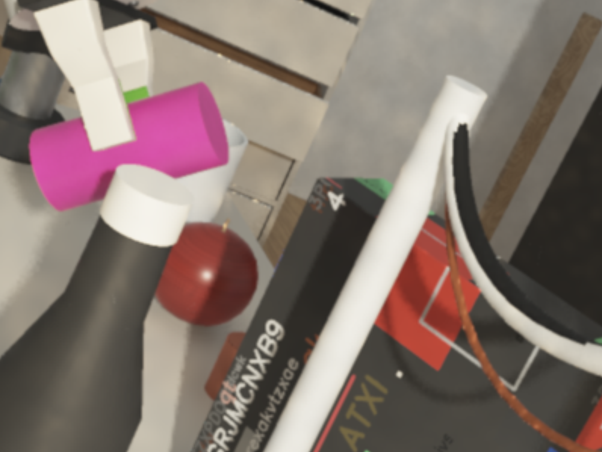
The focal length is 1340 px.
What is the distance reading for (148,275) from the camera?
1.630 feet

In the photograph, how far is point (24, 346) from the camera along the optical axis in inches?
20.00

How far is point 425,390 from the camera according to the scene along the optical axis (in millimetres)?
622

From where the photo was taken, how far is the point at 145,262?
49.3cm

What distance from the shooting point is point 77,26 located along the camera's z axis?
1.813 feet

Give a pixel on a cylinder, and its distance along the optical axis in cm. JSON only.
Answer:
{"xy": [161, 144], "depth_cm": 57.1}

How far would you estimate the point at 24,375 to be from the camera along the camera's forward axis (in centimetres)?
50.2

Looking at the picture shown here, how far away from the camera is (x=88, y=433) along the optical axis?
1.645ft

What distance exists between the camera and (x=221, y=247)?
929 mm

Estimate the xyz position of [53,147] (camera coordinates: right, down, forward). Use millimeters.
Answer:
(-105, -33, 580)
